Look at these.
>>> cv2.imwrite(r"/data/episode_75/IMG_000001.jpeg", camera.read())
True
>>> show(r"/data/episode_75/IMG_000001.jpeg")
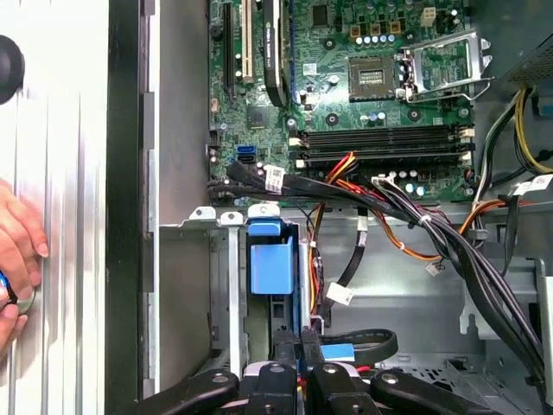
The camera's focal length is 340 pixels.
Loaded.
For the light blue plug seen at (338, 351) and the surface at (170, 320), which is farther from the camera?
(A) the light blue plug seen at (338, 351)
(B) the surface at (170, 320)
B
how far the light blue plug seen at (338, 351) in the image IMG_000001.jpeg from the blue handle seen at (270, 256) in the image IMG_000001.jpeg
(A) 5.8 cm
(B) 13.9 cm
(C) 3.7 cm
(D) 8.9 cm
A
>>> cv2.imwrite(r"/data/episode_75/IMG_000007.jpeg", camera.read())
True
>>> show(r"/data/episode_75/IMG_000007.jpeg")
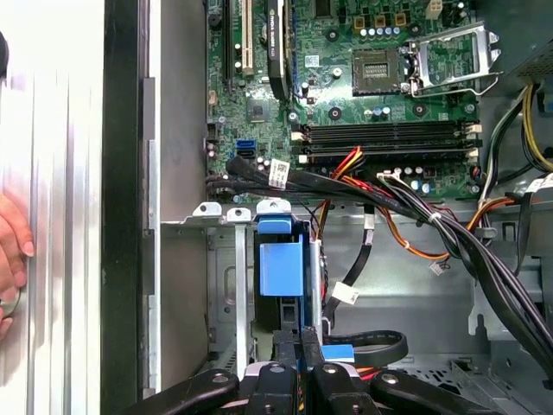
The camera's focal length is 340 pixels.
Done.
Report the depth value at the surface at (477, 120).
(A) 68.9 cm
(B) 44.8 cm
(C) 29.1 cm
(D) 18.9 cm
C
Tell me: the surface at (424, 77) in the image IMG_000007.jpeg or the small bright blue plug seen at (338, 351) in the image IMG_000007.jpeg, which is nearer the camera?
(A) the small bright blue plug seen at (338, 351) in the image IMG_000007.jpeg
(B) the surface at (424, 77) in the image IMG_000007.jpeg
A
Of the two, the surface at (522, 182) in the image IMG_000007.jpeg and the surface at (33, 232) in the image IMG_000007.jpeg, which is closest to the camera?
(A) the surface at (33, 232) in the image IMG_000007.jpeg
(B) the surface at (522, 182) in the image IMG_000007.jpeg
B
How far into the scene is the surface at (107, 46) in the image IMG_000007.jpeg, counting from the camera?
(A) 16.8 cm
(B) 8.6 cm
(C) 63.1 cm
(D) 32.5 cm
A
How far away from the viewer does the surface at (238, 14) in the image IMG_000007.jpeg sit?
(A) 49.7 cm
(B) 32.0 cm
B
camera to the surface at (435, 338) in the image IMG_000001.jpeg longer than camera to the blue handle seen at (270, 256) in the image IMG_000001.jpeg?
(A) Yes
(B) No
A
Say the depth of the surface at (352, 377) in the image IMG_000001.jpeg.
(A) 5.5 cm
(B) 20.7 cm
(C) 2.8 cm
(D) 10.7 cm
D
